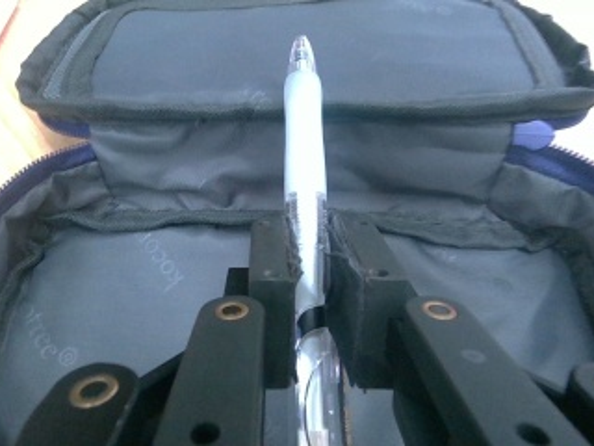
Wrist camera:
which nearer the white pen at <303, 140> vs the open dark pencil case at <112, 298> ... the white pen
